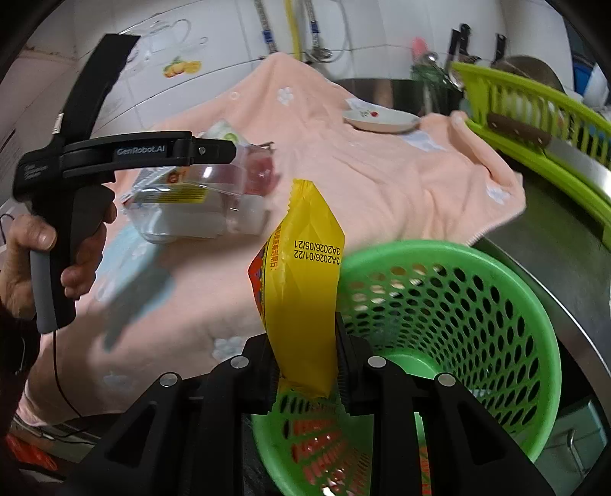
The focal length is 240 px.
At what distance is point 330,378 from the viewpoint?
9.5cm

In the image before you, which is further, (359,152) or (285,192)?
(359,152)

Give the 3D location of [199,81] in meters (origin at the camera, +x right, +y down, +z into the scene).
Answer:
(-0.270, -0.459, 0.431)

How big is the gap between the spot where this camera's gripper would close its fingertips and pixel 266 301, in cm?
4.6

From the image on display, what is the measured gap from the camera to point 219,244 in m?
0.241

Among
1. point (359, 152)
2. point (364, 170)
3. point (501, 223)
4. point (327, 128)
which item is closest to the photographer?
point (501, 223)

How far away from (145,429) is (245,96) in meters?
0.636

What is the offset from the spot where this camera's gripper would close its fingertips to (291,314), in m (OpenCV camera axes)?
(-0.006, -0.015, -0.039)

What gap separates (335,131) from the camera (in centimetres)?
42.9

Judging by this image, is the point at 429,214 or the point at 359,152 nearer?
the point at 429,214

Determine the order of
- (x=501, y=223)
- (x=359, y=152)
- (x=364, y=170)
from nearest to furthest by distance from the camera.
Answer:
(x=501, y=223) → (x=364, y=170) → (x=359, y=152)

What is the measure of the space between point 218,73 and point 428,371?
813mm

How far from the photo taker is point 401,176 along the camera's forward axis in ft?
0.799

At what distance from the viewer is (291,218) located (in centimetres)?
9.7

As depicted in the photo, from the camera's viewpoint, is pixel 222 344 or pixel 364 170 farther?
pixel 364 170

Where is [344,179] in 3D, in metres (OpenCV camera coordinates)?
(0.050, -0.101, 0.284)

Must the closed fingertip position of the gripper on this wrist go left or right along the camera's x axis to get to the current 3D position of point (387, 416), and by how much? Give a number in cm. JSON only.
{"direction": "right", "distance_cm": 2.1}

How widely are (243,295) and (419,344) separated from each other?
286 mm

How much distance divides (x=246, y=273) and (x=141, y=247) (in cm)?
19.9

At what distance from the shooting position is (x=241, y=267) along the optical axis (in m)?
0.211

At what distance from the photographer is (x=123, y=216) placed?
1.293 feet

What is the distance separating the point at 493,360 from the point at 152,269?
415 mm

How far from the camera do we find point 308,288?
0.304ft

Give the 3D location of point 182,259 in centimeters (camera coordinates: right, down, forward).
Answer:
(-13.5, 0.0, 23.6)

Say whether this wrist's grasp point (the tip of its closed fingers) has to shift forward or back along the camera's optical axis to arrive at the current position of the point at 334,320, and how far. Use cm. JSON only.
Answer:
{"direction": "back", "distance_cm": 3.4}

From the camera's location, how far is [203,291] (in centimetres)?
19.9

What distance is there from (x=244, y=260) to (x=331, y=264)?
137mm
